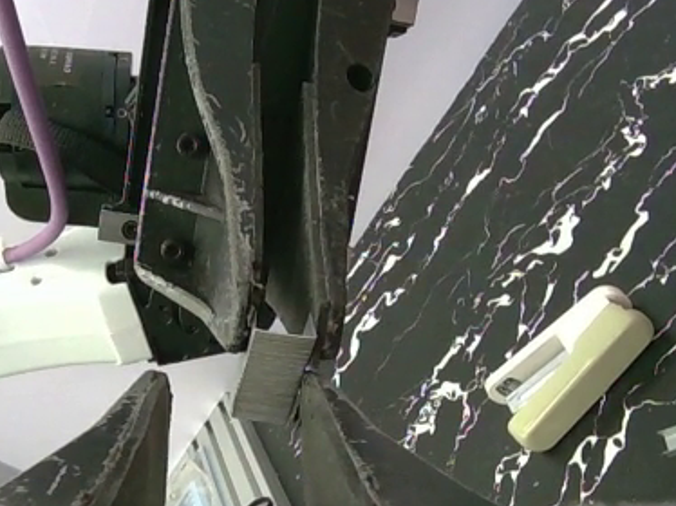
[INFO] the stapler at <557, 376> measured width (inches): 2.0
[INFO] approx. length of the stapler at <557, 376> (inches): 4.0
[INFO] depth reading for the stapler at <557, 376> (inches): 16.7
